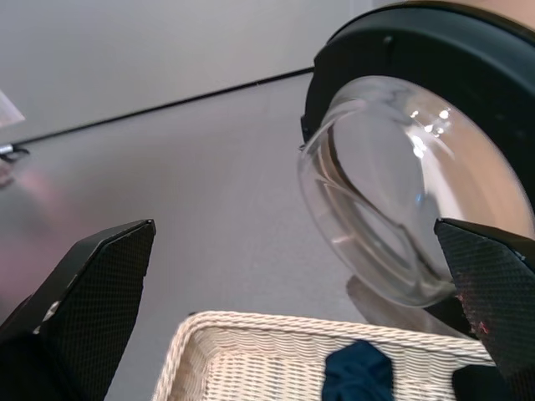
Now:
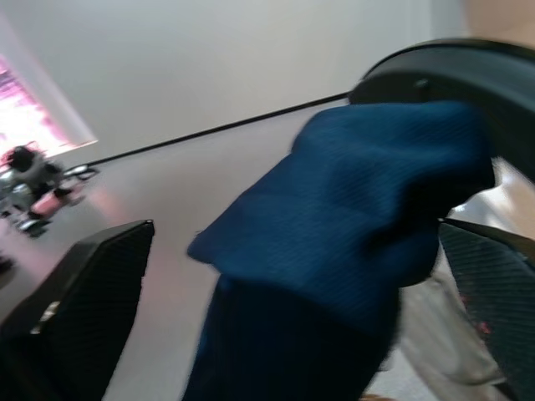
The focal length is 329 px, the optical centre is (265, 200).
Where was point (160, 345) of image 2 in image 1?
hidden
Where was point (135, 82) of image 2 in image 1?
[67, 53]
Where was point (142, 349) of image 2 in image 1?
hidden
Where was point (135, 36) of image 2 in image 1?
[65, 0]
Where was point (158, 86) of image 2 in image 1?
[95, 59]
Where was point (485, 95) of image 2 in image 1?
[444, 47]
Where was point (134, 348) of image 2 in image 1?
hidden
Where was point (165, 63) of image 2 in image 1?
[102, 33]
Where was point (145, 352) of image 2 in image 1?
hidden
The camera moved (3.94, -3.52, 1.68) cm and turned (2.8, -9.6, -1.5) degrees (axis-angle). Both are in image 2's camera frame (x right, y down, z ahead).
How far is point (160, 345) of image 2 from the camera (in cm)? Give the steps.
Match in image 1: hidden, so can't triangulate
Estimated depth: about 100.5 cm
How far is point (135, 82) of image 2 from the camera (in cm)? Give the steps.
Match in image 1: (67, 53)
Lens distortion: small
Corrected for the turn = (67, 53) rotated by (-2.8, 9.6, 1.5) degrees = (142, 79)
Shift in x = 142 - 135 = 7 px, too small to triangulate
Estimated depth: about 216.8 cm
